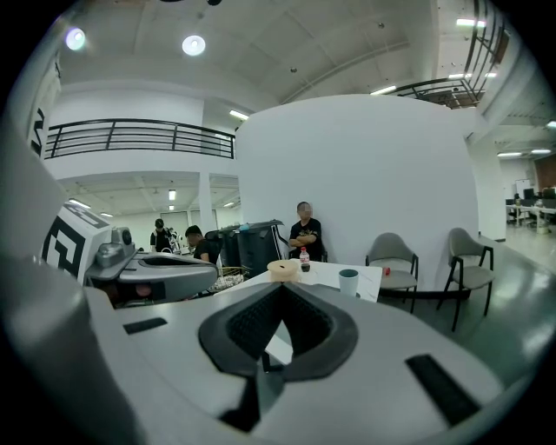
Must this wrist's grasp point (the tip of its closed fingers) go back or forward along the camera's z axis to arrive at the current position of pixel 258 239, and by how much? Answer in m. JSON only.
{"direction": "forward", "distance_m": 1.545}

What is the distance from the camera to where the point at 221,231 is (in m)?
2.246

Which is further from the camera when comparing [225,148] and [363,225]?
[225,148]

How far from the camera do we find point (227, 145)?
10.929ft

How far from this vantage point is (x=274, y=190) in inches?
92.04

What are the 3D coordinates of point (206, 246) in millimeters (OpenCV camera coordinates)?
(-1005, 368, 1602)

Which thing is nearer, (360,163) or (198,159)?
(360,163)

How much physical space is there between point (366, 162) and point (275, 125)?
5.901ft

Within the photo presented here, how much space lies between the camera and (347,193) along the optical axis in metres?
1.483

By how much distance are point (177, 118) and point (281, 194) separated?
3509mm

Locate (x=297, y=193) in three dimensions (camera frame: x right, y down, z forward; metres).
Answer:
(0.254, -0.397, 1.986)

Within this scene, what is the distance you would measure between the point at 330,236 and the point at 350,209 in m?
0.444

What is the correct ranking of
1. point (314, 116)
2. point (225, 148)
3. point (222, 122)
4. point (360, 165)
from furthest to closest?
point (222, 122), point (225, 148), point (314, 116), point (360, 165)

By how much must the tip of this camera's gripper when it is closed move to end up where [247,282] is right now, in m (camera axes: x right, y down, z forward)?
(-0.205, 0.340, 0.651)

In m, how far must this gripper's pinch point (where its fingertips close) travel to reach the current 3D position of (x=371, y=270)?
0.791

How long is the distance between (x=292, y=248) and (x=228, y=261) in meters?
1.210

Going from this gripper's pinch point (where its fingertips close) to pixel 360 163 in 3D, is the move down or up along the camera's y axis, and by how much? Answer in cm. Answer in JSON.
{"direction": "up", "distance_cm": 69.6}

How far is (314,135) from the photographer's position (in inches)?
65.76

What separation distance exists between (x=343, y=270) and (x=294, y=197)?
165.2 centimetres

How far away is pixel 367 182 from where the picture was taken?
4.292 feet

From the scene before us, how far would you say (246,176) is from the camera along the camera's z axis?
116.53 inches

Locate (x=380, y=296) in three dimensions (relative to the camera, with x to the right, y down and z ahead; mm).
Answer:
(1233, 962, 1244)

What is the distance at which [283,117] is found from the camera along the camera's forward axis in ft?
6.665

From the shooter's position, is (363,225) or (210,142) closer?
(363,225)

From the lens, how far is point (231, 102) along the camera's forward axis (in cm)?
343.4

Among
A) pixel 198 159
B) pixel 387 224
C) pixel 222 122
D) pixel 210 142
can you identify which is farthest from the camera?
pixel 222 122

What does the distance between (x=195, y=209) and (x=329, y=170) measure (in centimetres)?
666.1
